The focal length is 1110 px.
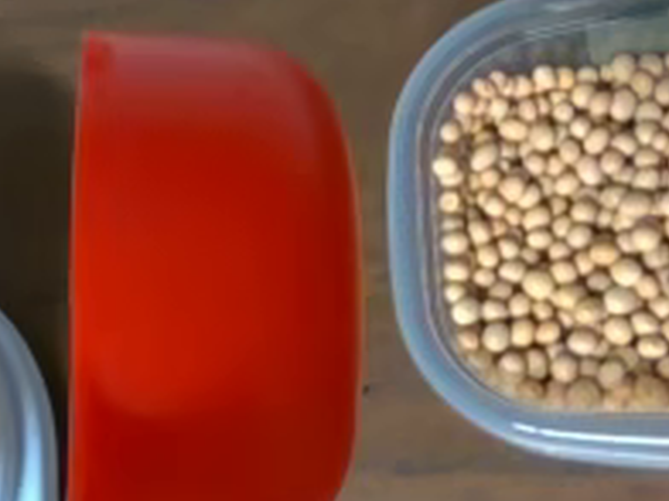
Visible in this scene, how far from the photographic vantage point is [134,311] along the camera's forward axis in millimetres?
92

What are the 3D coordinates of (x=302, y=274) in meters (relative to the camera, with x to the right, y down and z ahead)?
(-0.003, 0.002, 0.098)

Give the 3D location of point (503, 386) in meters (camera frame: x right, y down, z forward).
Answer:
(0.039, 0.033, 0.288)

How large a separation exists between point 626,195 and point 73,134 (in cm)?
20.4

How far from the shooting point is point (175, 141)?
0.320 feet

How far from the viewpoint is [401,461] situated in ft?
1.167

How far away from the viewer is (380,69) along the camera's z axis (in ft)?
1.262

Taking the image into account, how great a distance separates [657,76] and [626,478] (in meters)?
0.113

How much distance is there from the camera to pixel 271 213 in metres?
0.098

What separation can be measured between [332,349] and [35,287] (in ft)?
1.061

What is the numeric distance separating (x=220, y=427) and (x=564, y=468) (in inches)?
10.39

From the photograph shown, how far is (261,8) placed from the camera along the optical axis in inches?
15.82

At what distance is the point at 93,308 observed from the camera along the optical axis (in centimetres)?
9.1

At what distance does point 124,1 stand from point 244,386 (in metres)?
0.349

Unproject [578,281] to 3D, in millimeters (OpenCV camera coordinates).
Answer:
(58, 8, 297)

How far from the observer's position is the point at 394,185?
0.298 metres

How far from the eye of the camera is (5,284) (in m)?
0.408
